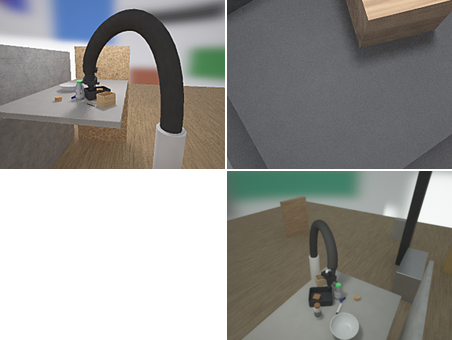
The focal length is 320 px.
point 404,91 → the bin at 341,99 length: 3 cm
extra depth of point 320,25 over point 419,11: 4 cm
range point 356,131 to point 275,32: 6 cm
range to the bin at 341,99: 16 cm
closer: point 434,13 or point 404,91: Point 434,13
